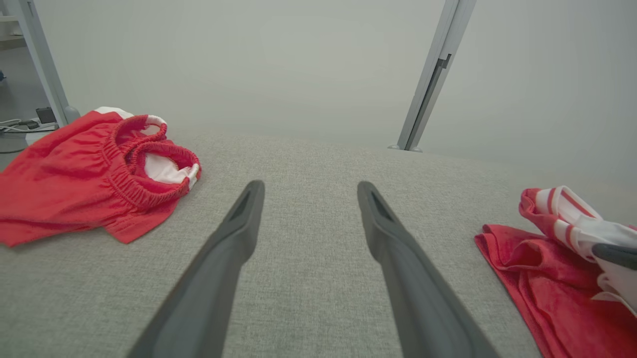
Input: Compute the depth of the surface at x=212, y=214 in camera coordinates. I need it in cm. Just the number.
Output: 23.1
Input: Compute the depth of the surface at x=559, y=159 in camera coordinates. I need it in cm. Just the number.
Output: 74.7
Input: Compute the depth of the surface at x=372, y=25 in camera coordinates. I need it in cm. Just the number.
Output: 56.4
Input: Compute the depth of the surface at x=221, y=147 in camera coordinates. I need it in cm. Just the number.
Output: 34.9
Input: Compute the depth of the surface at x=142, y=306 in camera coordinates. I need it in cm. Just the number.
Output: 15.8
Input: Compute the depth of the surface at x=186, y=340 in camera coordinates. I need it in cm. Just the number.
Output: 5.1
